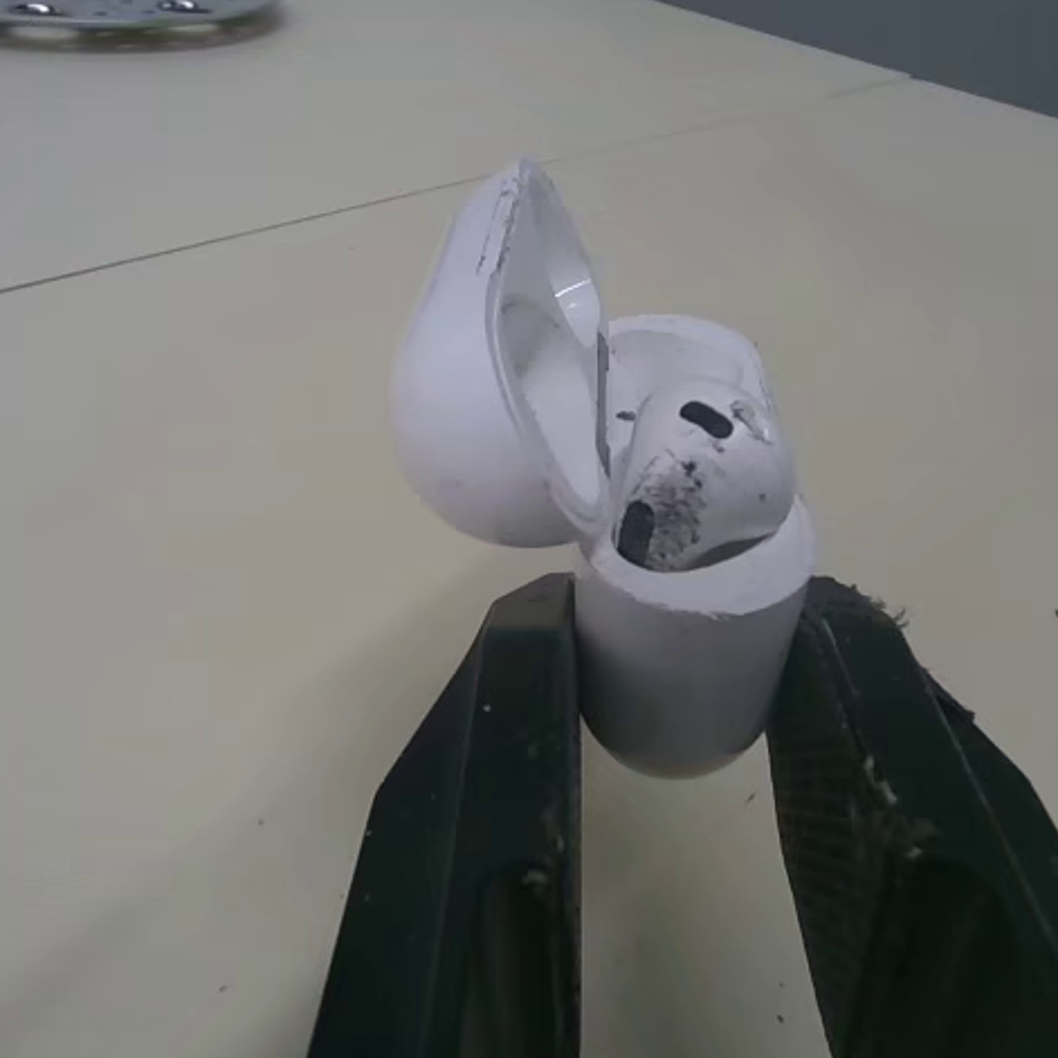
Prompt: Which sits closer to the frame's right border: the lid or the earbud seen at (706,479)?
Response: the earbud

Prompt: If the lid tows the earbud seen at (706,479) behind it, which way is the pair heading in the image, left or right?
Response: left

